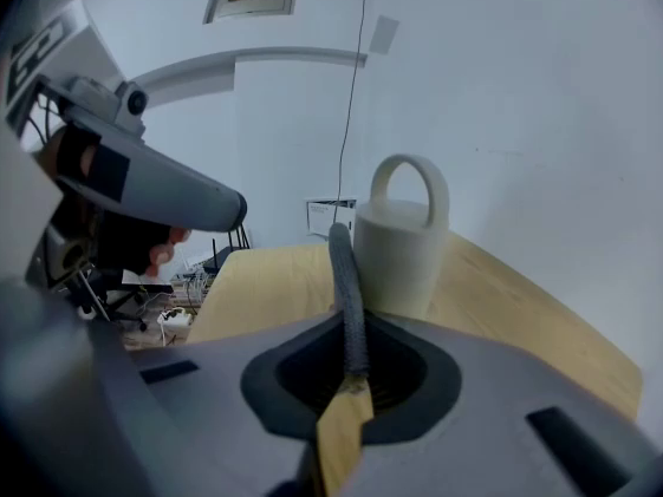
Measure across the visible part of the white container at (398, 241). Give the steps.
Real size ≈ 4.6 cm
Edge pixels: (356, 225), (444, 242)
Size in the image = √((444 - 356)² + (242 - 225)²) = 90 px
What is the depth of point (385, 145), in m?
0.833
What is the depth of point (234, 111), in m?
0.695
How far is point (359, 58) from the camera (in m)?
0.734
